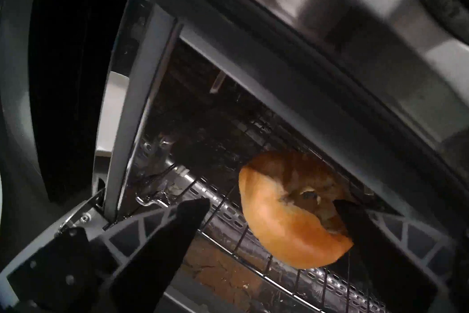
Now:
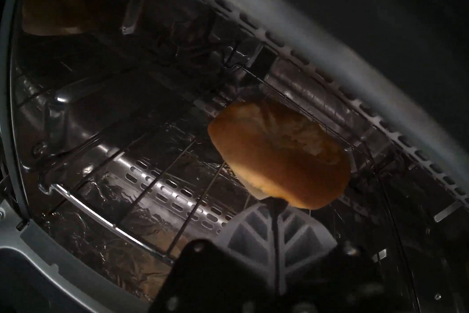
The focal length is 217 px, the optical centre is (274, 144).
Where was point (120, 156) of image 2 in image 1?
[185, 173]
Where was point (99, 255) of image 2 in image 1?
hidden
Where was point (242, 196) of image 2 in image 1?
hidden
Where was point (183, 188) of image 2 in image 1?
[231, 200]
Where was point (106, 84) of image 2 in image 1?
[191, 128]
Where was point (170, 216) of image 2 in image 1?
[219, 222]
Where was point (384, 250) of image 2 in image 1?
hidden
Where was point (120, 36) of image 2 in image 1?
[205, 97]
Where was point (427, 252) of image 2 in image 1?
hidden
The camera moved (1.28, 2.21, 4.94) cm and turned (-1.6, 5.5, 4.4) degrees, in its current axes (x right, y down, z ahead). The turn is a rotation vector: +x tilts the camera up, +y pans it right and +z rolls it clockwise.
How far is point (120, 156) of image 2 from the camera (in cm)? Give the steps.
In image 1: (185, 173)
Lens distortion: too large to triangulate
Estimated depth ~ 16.1 cm
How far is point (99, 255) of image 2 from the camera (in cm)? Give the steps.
In image 1: hidden, so can't triangulate
Estimated depth ~ 11.9 cm
